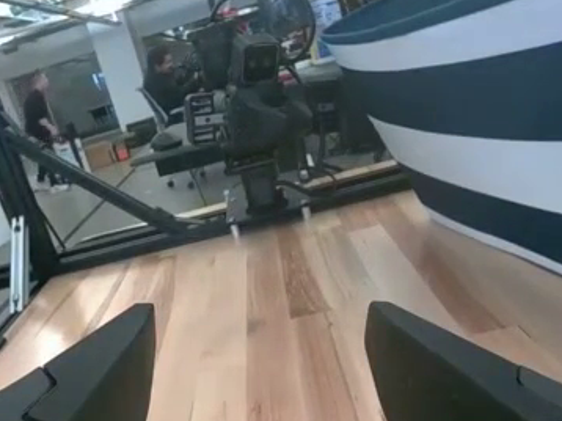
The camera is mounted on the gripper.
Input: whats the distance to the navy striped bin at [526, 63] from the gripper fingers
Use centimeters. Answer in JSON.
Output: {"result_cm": 28.7}
